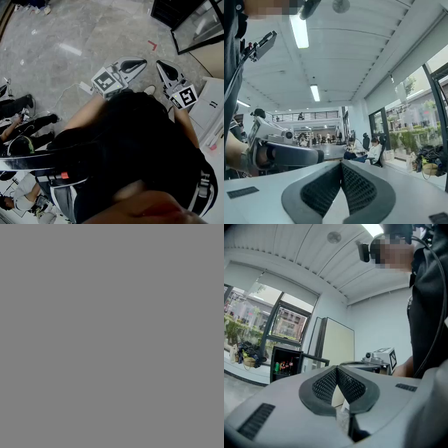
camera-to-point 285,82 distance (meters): 2.60
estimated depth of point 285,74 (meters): 2.28
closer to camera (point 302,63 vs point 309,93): point 302,63
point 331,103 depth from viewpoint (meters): 4.02
